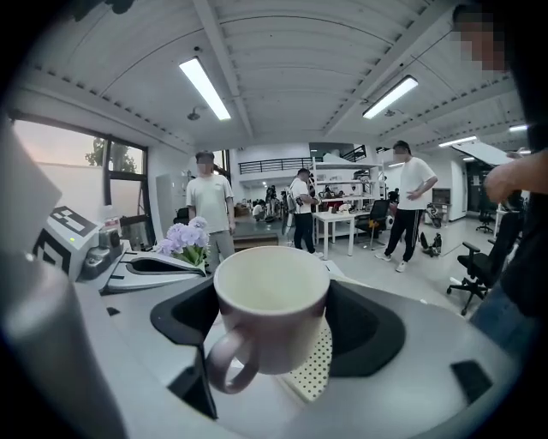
- larger camera distance the point at (363, 266) or the point at (316, 249): the point at (316, 249)
- the point at (329, 258) depth value: 212cm
- measured depth of the point at (260, 105): 197cm
- camera-to-point at (344, 261) distance: 195cm
- farther item, the point at (359, 234) vs the point at (219, 111): the point at (359, 234)
- the point at (316, 249) / the point at (219, 111) distance: 298cm
